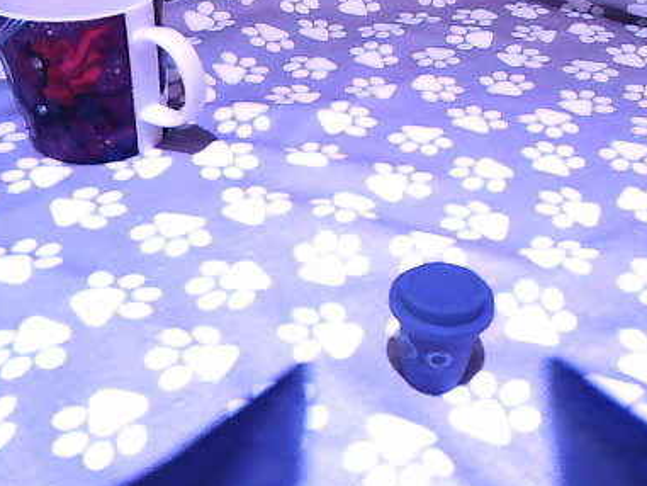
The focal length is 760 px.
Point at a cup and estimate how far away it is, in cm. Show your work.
Location: (80, 41)
Edges: (10, 85), (162, 27)
Size in the image = sqrt((162 - 10)**2 + (85 - 27)**2) = 163 px
Real size ~ 7.7 cm
Depth = focal length * real size / size in the image = 760 * 7.7 / 163 = 35.9 cm
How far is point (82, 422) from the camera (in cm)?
25.9
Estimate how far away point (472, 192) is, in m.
0.380
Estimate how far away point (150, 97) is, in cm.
38.3
